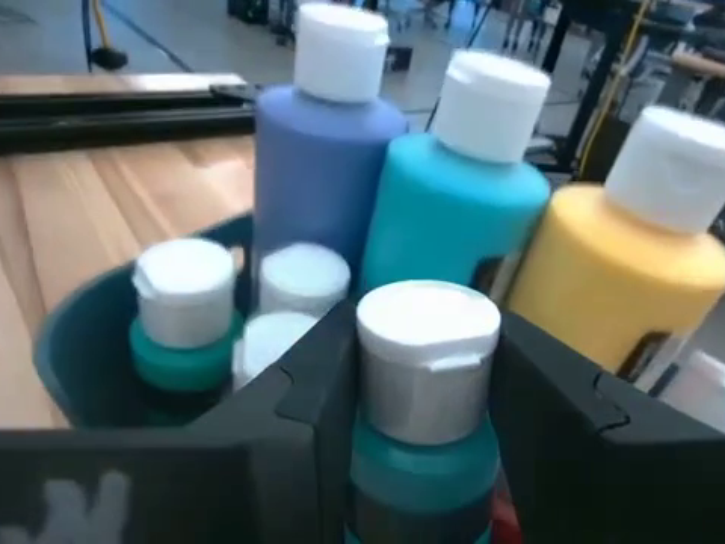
Seen from the camera, is the motion left or right when the hand shifts sideways from where the yellow bottle located at column 627, row 272 is to where the white cap located at column 494, row 88 is?
Answer:
Left
If the arm must stay on the far side of the white cap located at column 494, row 88 from the yellow bottle located at column 627, row 272, which side of the white cap located at column 494, row 88 should it be on, left or right?
Answer:
Left
